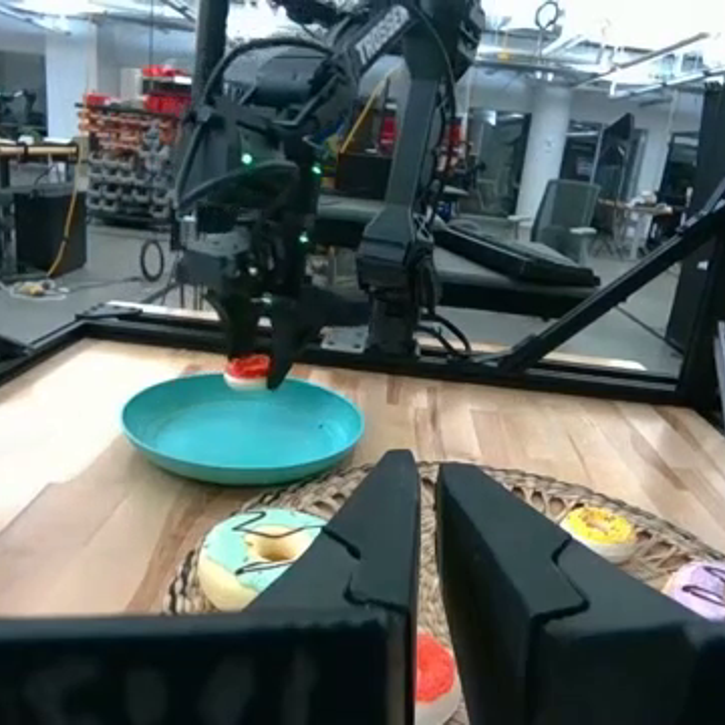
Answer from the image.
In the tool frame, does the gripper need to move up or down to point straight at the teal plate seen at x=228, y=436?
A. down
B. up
A

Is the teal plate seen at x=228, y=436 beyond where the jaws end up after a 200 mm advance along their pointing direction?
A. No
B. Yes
B

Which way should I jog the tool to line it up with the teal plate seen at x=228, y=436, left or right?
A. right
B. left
B

